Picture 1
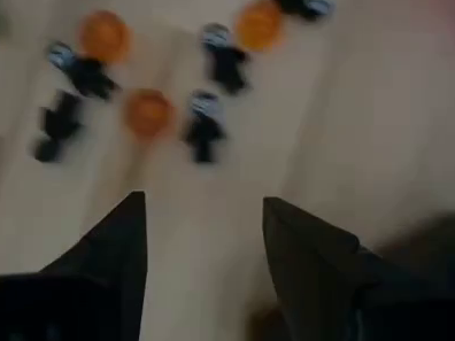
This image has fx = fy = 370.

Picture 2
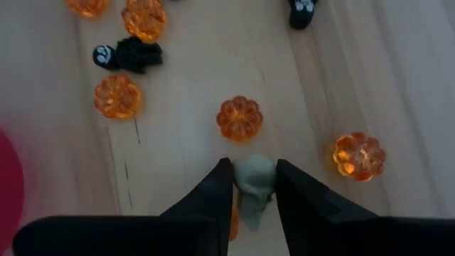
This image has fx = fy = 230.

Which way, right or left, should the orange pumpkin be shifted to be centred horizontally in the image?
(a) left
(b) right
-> b
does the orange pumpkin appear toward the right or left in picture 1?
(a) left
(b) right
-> a
